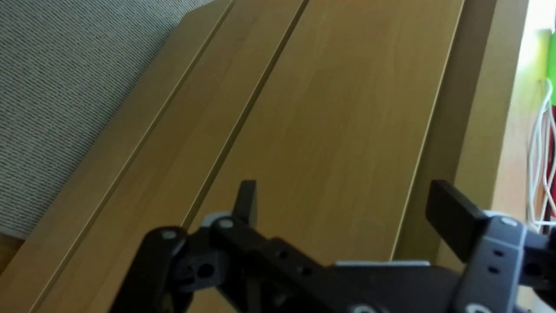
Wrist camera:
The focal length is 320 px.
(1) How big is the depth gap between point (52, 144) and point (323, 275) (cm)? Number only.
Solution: 58
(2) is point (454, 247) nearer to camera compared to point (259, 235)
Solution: no
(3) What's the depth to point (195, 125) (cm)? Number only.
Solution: 44
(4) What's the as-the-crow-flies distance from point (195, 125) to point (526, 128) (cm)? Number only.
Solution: 37
